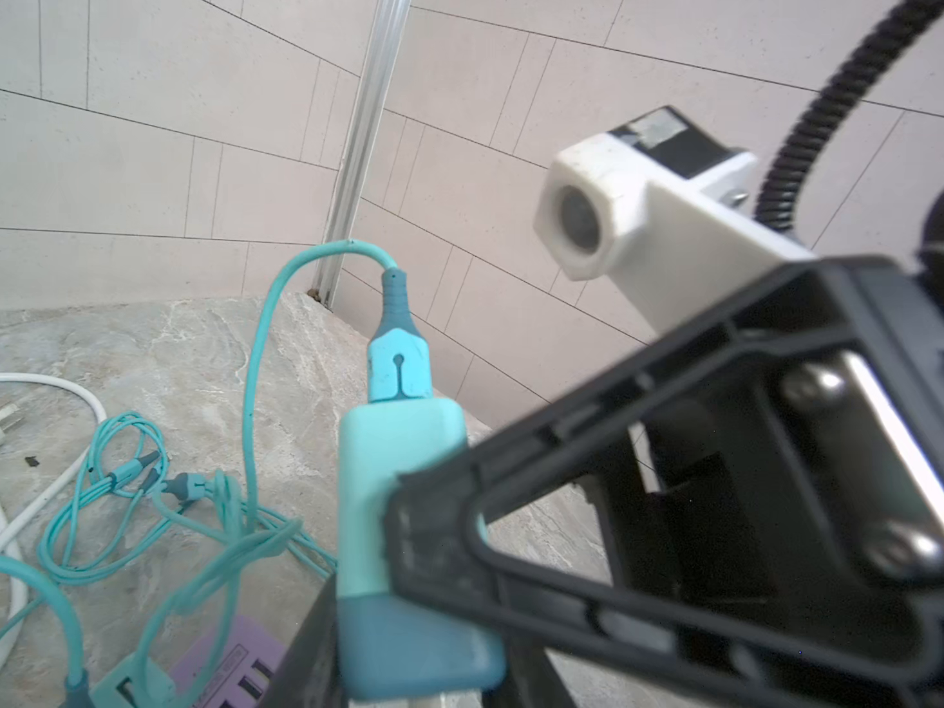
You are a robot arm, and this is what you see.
how much further forward from fingertips to the purple power strip
Use metres. Just the number.
0.061
Should the hand be moved left or right to match up with the purple power strip?
left
In the gripper's own coordinates, how far up or down is the purple power strip from its approach axis, in metres?
down: 0.149
whats the distance to the teal plug at (409, 652) from the gripper fingers
Use metres. Just the number.
0.026
